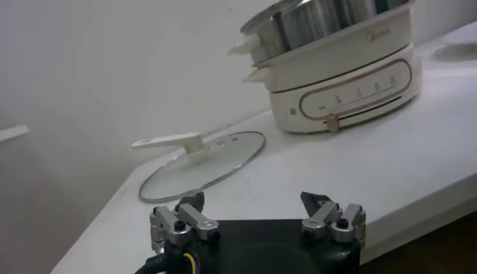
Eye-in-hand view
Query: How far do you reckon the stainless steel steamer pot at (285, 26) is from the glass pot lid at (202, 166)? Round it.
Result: 0.29 meters.
